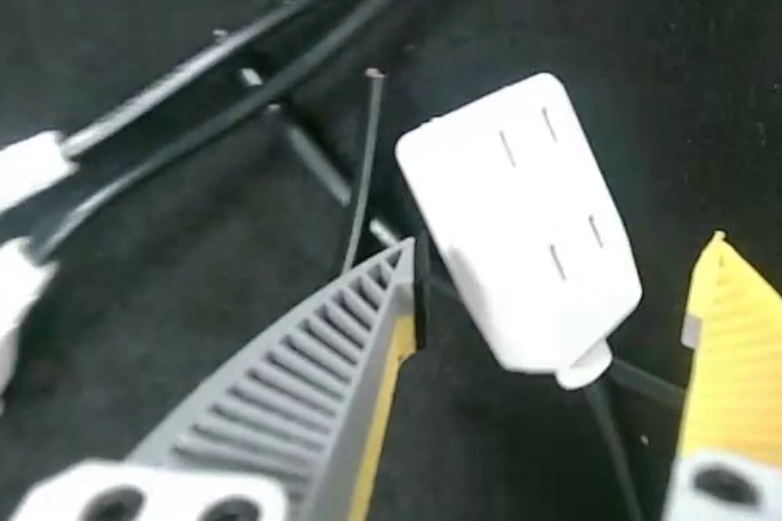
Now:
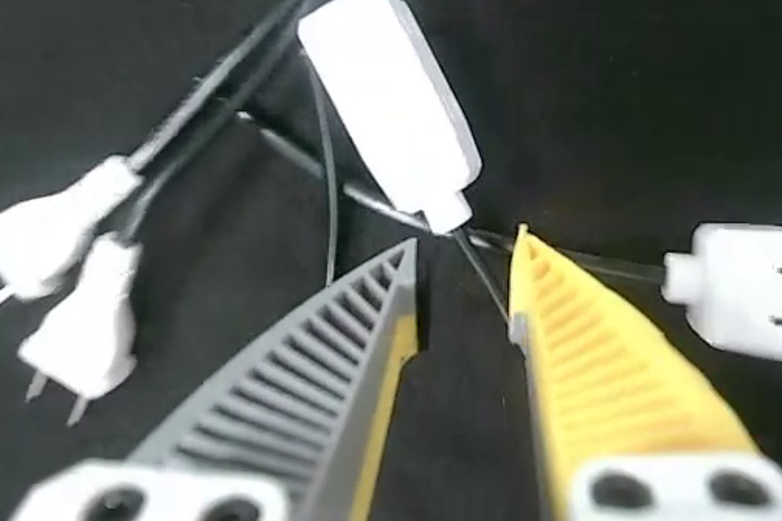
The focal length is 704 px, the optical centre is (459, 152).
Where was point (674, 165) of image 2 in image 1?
hidden
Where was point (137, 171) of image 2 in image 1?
[71, 156]
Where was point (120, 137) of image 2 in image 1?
[60, 110]
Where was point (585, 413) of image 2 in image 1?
on the gripper
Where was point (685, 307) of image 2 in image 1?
hidden
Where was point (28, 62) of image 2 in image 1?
out of view
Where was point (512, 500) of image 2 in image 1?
out of view
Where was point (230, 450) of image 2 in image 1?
on the gripper
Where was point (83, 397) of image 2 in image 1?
out of view
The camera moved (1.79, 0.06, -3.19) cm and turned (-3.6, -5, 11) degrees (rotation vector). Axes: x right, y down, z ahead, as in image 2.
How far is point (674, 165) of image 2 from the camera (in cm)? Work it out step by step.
Match in image 1: hidden, so can't triangulate
Estimated depth: about 17.8 cm
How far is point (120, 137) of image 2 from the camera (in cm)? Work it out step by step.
Match in image 1: (60, 110)
Lens distortion: small
With the camera's turn undone = (60, 110) rotated by (3.6, 5, -11) degrees = (132, 137)
Parallax in x = 132 - 120 = 12 px
Pixels from centre = 132 - 459 = -327 px
Depth = (focal length * move right - pixels from centre * move ahead) / parallax = (704 * 1.79 - (-327) * (-3.19)) / 12 = (1260.16 - 1043.13) / 12 = 217.03 / 12 = 18.1 cm
